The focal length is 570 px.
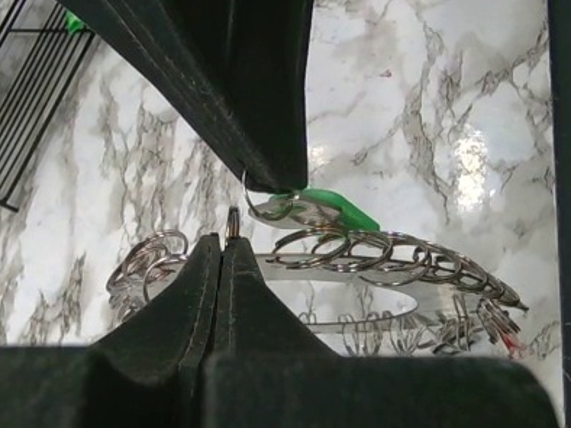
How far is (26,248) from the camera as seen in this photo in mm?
541

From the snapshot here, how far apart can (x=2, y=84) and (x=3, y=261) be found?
0.251 meters

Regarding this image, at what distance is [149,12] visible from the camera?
125 mm

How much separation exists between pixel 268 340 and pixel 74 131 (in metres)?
0.547

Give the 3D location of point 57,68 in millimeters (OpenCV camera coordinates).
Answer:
(-261, -166, 624)

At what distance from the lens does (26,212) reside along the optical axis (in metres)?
0.562

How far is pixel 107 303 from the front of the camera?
18.31 inches

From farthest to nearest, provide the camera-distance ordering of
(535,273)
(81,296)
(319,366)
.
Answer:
(81,296)
(535,273)
(319,366)

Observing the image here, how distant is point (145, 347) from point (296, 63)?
0.316ft

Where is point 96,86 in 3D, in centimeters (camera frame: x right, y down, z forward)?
(-20.1, -13.6, 58.5)

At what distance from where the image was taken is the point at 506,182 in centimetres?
35.1

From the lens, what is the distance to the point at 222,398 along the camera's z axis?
3.4 cm

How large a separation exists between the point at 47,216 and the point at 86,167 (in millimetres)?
62

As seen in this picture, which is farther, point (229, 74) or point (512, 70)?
point (512, 70)

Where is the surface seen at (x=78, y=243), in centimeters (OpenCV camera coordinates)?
(-18.8, 2.6, 50.9)

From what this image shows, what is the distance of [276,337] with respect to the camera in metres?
0.084

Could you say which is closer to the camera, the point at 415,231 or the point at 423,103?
the point at 415,231

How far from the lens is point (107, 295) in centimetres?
46.9

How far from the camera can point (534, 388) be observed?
0.035 meters

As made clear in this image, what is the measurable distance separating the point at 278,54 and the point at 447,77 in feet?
0.906

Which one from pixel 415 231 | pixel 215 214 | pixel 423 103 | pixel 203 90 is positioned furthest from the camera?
pixel 215 214

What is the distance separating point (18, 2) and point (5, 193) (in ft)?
1.003

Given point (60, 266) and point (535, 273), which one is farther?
point (60, 266)
